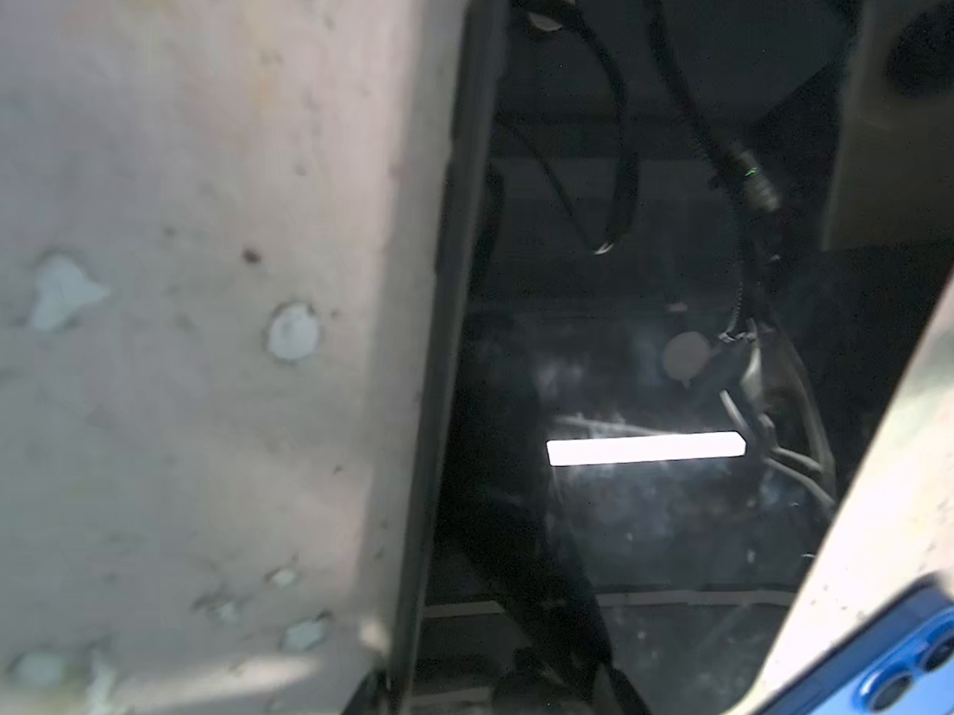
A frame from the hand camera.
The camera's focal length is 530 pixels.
The z-distance from the camera to the phone at [891, 683] is 0.150 m.
To line up with the phone at [891, 683], the gripper must shift right.
